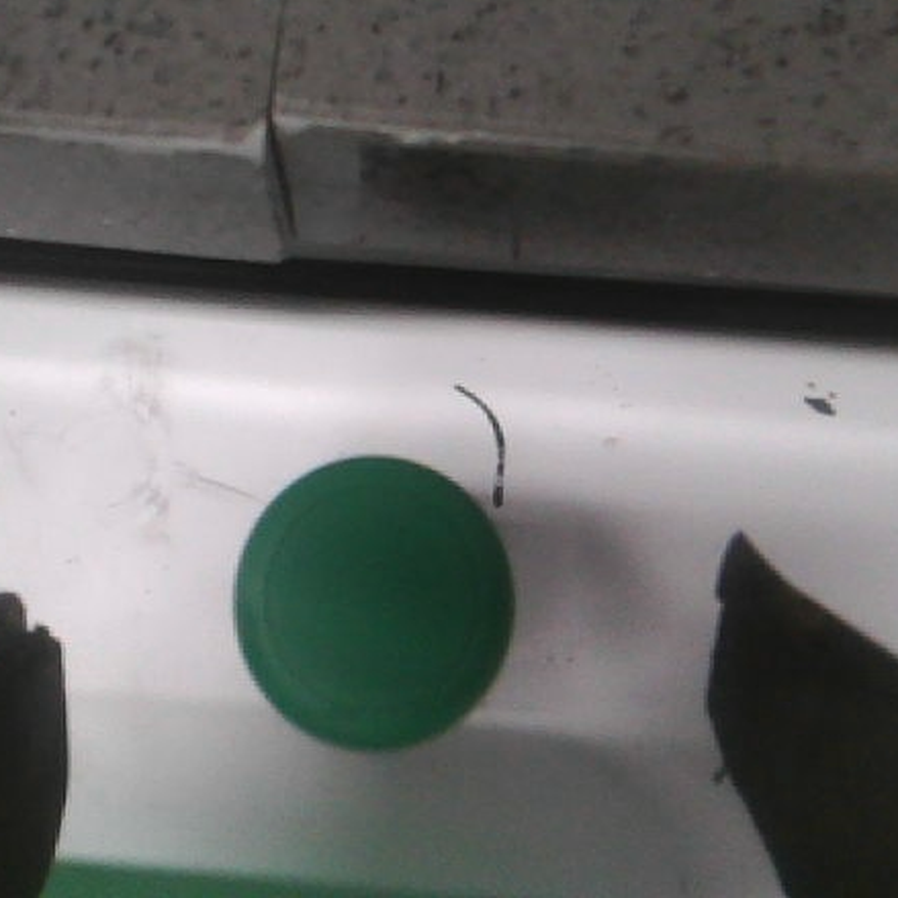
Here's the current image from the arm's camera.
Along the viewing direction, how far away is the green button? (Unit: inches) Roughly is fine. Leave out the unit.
5

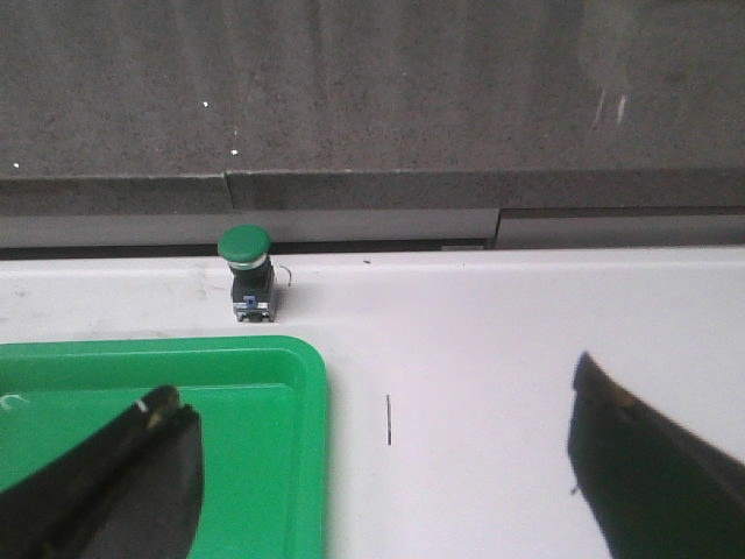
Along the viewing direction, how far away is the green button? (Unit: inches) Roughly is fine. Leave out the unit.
16

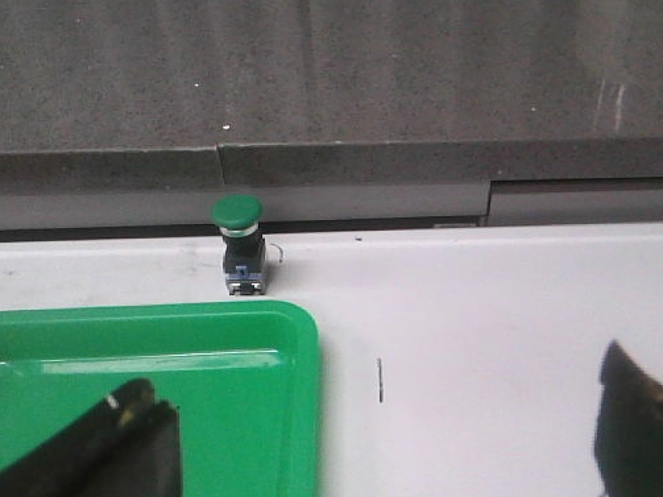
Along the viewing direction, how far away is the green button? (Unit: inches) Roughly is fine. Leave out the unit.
19

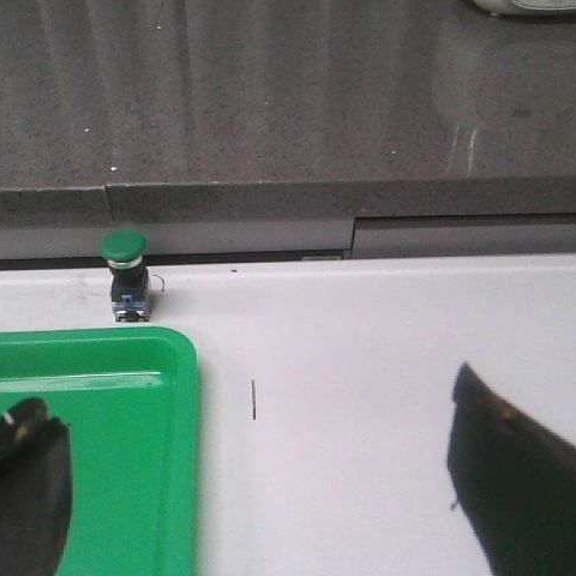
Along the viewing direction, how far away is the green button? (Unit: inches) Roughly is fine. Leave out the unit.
19

